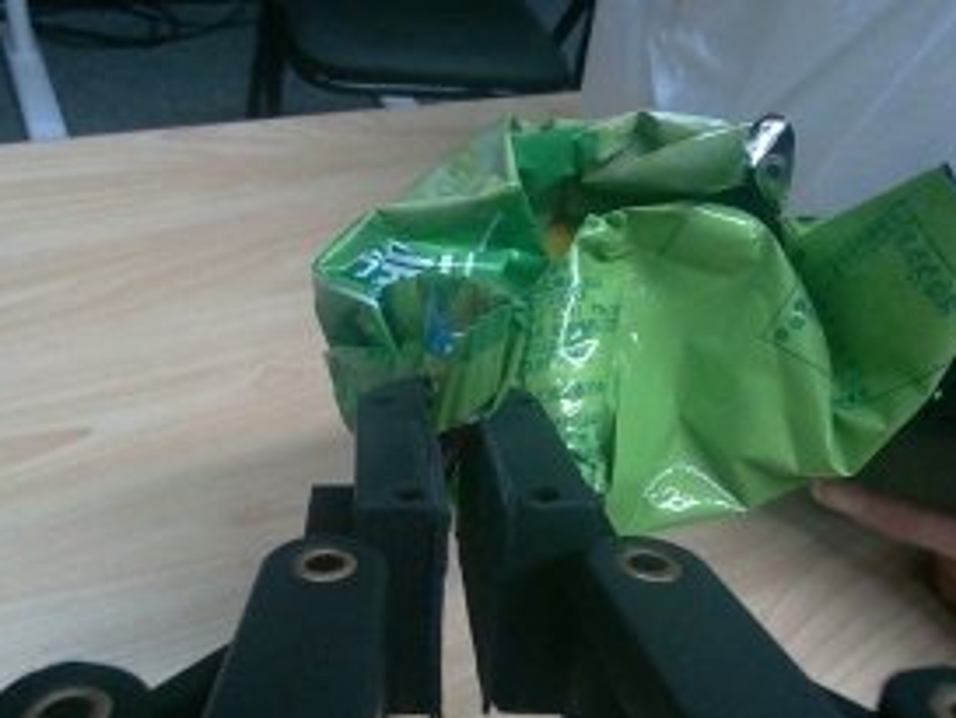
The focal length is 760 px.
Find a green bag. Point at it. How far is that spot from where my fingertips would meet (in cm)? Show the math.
Where the fingertips would meet: at (436, 471), depth ≈ 11.4 cm
Green bag: at (590, 271), depth ≈ 12.3 cm
Forward = object depth − fingertip depth = 12.3 − 11.4 = 0.9 cm
Right of the fingertips ≈ 2.6 cm
Down from the fingertips ≈ -3.2 cm
Straight-line distance = √(forward² + right² + down²) = √(0.9² + 2.6² + (-3.2)²) = 4.2 cm
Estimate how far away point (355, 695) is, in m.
0.057
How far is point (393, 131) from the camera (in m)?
0.446
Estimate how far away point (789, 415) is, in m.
0.118
